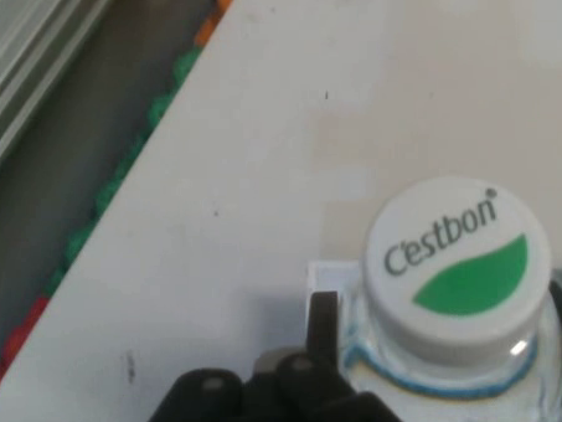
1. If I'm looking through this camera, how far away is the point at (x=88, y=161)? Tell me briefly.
Roughly 0.733m from the viewpoint.
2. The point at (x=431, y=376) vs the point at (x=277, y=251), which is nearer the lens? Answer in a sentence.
It's the point at (x=431, y=376).
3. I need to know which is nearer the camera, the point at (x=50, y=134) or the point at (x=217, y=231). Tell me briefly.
Looks like the point at (x=217, y=231).
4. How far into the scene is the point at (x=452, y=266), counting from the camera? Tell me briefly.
0.143m, roughly.
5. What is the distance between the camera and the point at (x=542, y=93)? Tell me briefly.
About 0.470m.
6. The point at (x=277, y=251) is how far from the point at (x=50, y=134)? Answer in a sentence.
That's roughly 0.304m.
